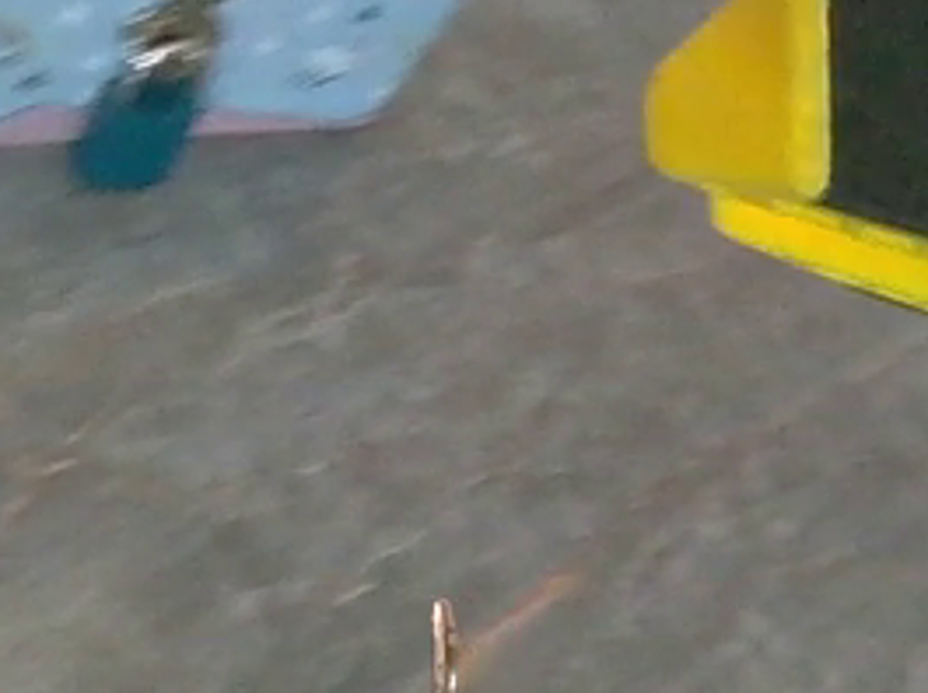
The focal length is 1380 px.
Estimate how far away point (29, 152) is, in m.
0.32
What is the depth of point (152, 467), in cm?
29.9
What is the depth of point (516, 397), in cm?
36.3
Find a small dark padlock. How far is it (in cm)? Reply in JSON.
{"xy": [145, 113], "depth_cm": 30.6}
